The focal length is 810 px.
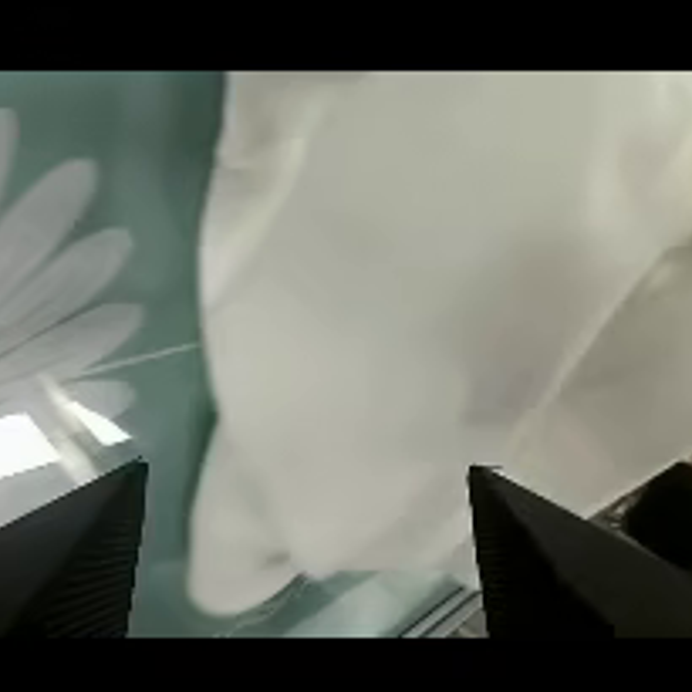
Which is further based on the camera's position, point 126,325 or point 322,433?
point 322,433

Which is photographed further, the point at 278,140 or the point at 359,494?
the point at 359,494

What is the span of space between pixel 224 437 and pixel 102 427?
1.76 inches

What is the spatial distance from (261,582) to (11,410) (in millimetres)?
127

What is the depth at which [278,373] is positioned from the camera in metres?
0.25

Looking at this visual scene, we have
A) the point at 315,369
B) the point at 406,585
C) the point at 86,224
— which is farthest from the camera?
the point at 406,585

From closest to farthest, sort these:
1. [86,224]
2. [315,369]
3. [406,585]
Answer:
1. [86,224]
2. [315,369]
3. [406,585]

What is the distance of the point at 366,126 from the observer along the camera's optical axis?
0.24 m

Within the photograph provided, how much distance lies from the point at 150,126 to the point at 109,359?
0.185 feet

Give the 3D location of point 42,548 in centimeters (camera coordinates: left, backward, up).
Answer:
(3.3, -8.7, -2.2)

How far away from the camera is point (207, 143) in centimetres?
19.8

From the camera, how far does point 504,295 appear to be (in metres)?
0.33

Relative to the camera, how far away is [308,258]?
240 mm

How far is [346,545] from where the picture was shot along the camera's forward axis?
0.31 metres

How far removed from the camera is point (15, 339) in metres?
0.18

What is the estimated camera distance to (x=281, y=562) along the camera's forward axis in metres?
0.28

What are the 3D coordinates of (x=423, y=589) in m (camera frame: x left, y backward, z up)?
(-0.037, -0.387, -0.116)

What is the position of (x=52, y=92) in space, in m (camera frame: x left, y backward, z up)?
(0.060, -0.165, 0.052)

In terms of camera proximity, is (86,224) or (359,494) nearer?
(86,224)

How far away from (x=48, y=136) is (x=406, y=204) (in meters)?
0.13

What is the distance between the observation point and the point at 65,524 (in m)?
0.09

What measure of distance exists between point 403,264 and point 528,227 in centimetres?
7.8

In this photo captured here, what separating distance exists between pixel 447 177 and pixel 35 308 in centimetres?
15.2
